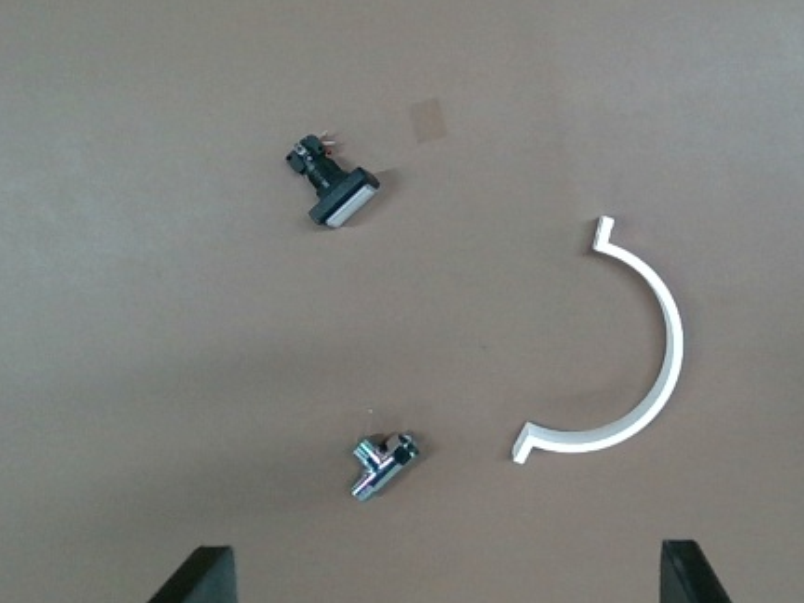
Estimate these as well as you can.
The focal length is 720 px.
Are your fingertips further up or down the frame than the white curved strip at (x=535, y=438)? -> In the frame, the fingertips appear further down.
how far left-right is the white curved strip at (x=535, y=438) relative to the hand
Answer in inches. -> The lateral move that lines the hand up with the white curved strip at (x=535, y=438) is 1.5 inches to the right.
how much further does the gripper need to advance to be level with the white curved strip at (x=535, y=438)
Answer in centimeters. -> The forward distance from the fingertips along the approach axis to the white curved strip at (x=535, y=438) is 37.1 centimeters.
